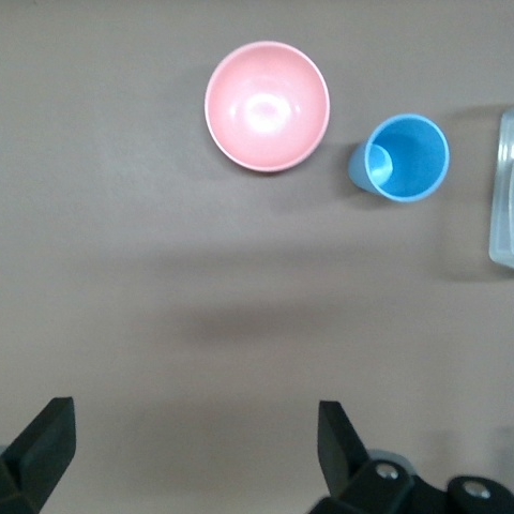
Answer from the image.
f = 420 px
To line up with the pink bowl near 266,93, the gripper must shift right.
In the gripper's forward direction, the gap from the tips to the blue cup near 399,165 measures 0.337 metres.
The pink bowl near 266,93 sits 0.486 metres from the camera.
The lateral move that lines the hand up with the blue cup near 399,165 is 0.217 metres right.
Pointing the TCP at the pink bowl near 266,93 means moving it in the image up.
